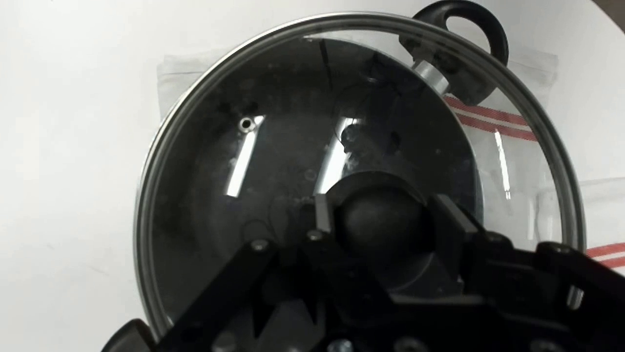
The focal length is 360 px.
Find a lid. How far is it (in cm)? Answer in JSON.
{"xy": [320, 106], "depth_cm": 22.5}
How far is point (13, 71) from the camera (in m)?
0.348
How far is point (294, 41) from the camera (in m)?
0.222
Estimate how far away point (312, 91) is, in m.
0.225
